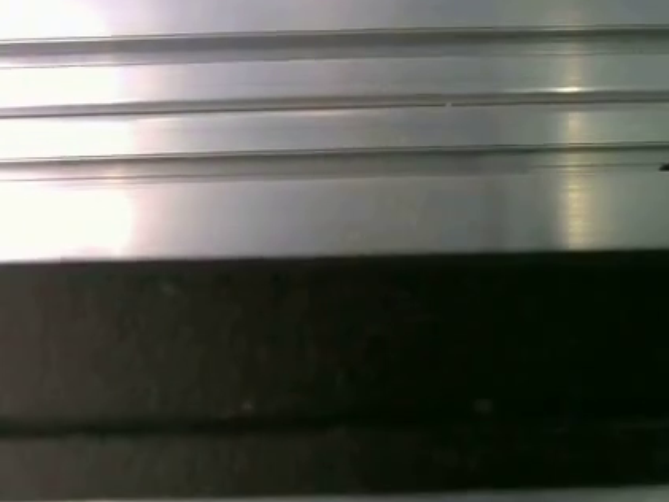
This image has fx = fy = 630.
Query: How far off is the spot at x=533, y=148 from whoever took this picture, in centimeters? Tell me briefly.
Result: Seen from the camera, the spot at x=533, y=148 lies at a depth of 21.2 centimeters.
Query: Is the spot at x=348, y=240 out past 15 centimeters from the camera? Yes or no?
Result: yes
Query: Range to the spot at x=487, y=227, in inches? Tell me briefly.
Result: The estimated depth of the spot at x=487, y=227 from the camera is 8.3 inches.
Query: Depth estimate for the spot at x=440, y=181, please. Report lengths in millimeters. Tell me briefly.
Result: Seen from the camera, the spot at x=440, y=181 lies at a depth of 213 millimeters.
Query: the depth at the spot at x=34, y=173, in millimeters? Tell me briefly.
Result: The range from the camera to the spot at x=34, y=173 is 218 millimeters.
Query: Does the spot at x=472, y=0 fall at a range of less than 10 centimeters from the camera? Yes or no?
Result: no
